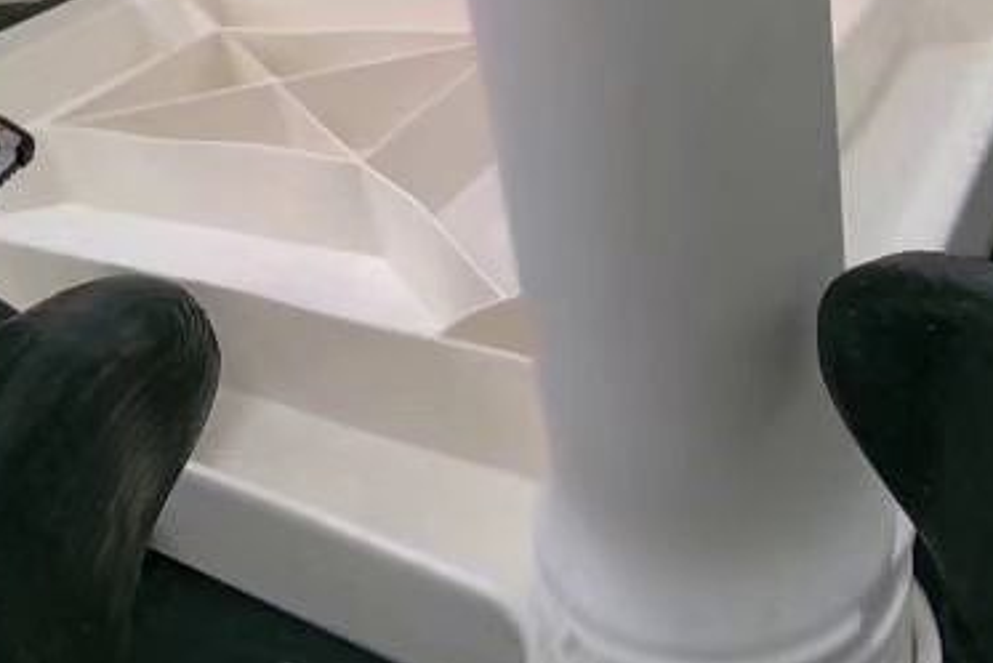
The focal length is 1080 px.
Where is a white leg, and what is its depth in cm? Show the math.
Location: (733, 645)
Edge pixels: (514, 229), (837, 190)
Apparent size = sqrt((837 - 514)**2 + (229 - 190)**2) = 325 px
True size ~ 3.2 cm
Distance from the camera = focal length * true size / apparent size = 1080 * 3.2 / 325 = 10.6 cm
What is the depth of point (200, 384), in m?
0.096
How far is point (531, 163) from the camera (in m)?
0.107
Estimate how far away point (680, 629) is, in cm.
11.8
